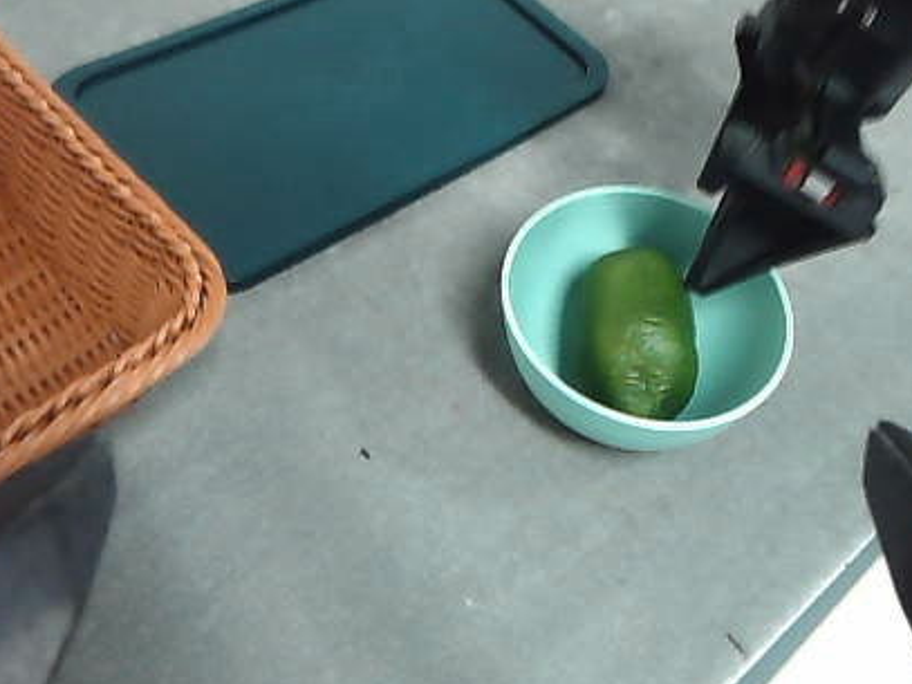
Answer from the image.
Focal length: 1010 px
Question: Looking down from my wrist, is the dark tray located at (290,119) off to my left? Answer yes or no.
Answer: yes

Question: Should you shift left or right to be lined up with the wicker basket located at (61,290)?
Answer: left

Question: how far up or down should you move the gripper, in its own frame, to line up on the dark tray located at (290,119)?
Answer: 0.069 m down

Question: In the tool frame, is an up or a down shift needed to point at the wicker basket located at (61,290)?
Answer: down

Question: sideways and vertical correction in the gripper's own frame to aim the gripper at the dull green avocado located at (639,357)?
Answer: 0.058 m to the right and 0.130 m down

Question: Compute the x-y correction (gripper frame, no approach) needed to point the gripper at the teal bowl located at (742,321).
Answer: 0.107 m to the right and 0.129 m down

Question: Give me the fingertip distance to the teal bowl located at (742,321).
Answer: 0.339 m

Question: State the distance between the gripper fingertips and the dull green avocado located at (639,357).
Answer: 0.298 m

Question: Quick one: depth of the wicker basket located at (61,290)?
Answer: 0.435 m

